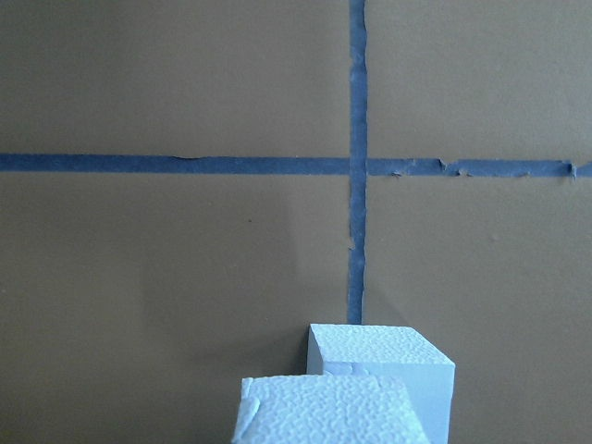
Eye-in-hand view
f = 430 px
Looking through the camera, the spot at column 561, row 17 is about 25 cm away.
